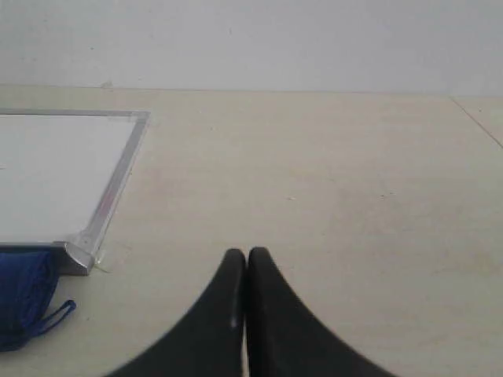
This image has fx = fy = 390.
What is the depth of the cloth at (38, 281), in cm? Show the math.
Real size ≈ 6.9 cm
Opposite edges: (38, 247), (38, 336)
Size in the image = 336 - 247 = 89 px
Distance = focal length × real size / size in the image = 390 × 6.9 / 89 = 30.2 cm
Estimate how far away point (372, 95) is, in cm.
66.3
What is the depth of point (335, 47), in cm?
62.2
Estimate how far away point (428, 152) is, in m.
0.51
